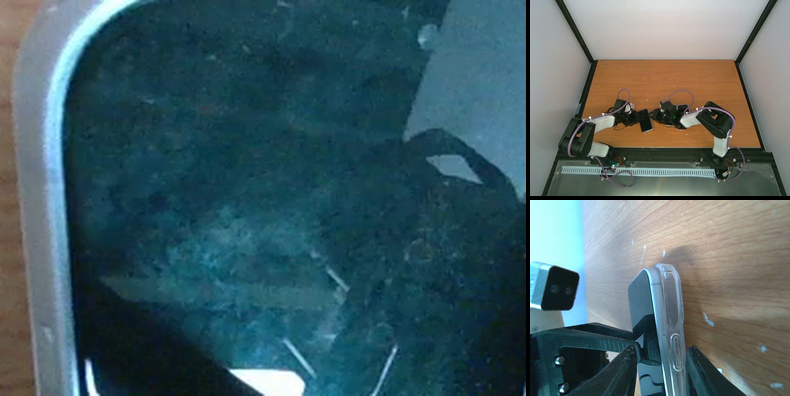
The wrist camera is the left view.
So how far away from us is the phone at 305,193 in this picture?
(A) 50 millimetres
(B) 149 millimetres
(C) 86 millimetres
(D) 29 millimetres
(C)
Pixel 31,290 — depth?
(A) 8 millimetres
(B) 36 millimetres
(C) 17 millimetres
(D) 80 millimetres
(D)
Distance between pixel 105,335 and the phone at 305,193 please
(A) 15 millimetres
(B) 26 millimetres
(B)
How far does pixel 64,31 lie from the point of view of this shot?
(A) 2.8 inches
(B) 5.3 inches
(A)
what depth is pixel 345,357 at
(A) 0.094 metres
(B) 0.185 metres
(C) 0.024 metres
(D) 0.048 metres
(A)
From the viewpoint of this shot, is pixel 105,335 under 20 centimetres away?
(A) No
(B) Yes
(B)
